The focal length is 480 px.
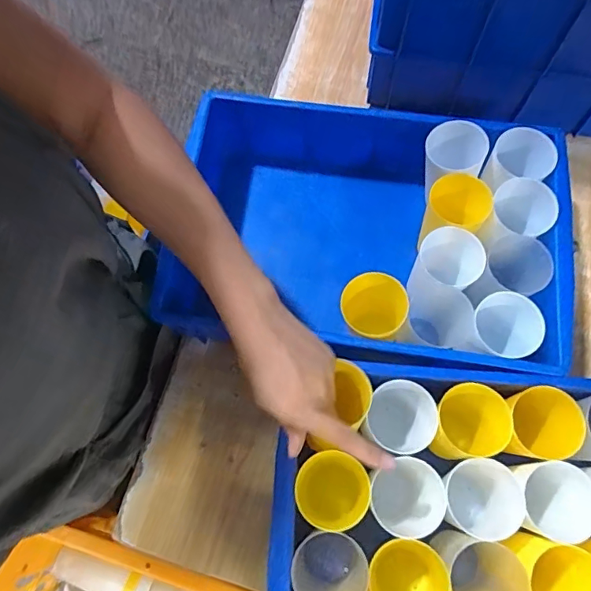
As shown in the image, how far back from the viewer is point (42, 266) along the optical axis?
0.752 ft

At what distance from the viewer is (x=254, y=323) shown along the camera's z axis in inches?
14.61

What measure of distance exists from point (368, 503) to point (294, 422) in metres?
0.109

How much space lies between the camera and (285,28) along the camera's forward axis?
1661mm

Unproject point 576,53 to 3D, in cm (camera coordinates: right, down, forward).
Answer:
(30.3, -26.2, 51.8)

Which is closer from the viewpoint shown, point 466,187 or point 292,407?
point 292,407

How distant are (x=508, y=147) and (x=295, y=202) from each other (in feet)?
0.829

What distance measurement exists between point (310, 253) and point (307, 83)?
0.847 feet

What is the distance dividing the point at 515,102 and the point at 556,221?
0.199m

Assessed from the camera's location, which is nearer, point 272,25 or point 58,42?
point 58,42

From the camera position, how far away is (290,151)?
2.067ft

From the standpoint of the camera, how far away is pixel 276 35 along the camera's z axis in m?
1.616

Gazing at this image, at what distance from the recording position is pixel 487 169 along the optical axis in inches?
20.86

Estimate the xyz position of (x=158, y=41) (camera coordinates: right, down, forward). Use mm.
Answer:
(-474, -881, 1662)

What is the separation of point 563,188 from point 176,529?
544 millimetres

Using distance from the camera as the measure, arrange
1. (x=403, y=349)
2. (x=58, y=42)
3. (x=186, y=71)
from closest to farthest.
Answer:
(x=58, y=42), (x=403, y=349), (x=186, y=71)

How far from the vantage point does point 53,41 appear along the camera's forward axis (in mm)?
315

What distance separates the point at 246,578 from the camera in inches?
19.17

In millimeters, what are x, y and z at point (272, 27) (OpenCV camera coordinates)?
(-80, -922, 1647)

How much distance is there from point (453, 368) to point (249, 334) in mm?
201

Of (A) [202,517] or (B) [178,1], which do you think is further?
(B) [178,1]

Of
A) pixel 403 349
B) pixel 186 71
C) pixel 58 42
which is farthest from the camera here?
pixel 186 71

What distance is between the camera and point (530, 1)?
0.482m
